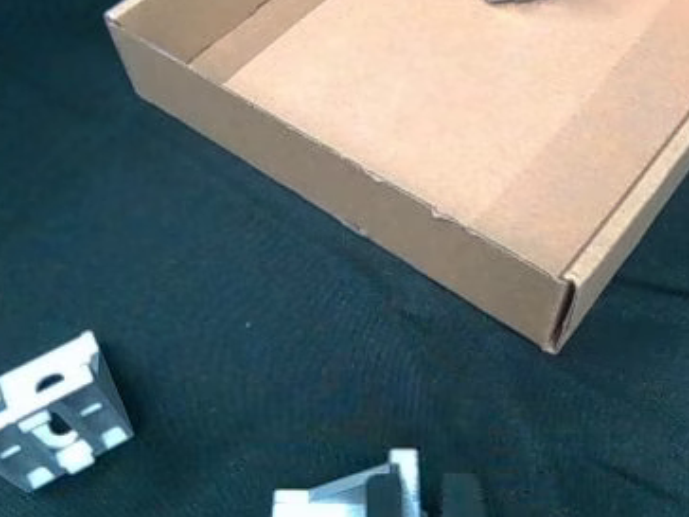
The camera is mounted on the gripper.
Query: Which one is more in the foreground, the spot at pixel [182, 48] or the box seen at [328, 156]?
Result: box seen at [328, 156]
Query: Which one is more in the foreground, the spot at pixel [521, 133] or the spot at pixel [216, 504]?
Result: spot at pixel [216, 504]
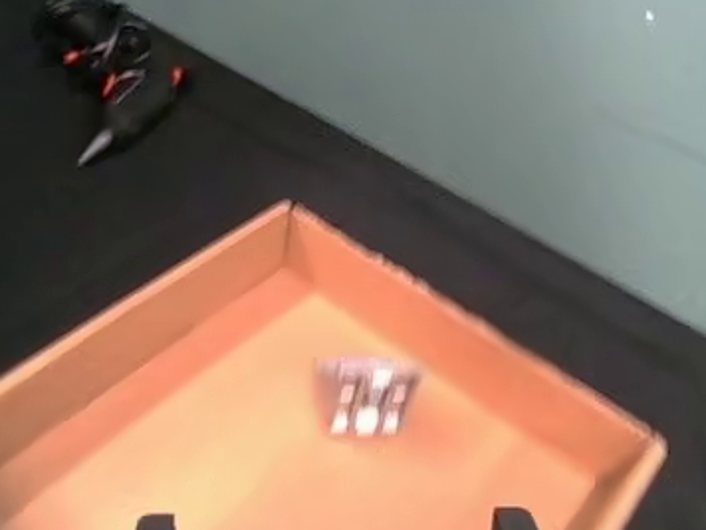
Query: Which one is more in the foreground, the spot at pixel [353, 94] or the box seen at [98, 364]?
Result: box seen at [98, 364]
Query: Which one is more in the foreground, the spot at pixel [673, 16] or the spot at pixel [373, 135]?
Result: spot at pixel [673, 16]
